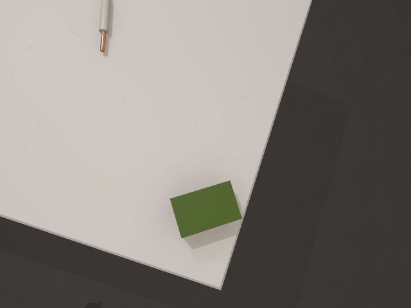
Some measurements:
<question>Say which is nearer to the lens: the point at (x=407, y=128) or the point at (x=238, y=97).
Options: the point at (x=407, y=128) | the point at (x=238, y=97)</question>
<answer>the point at (x=238, y=97)</answer>
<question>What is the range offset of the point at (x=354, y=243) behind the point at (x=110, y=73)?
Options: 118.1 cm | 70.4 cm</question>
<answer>70.4 cm</answer>
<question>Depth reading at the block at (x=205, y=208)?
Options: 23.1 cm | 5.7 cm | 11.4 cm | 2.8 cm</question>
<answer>23.1 cm</answer>
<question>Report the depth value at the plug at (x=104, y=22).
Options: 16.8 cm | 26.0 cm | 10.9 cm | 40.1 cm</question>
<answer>26.0 cm</answer>
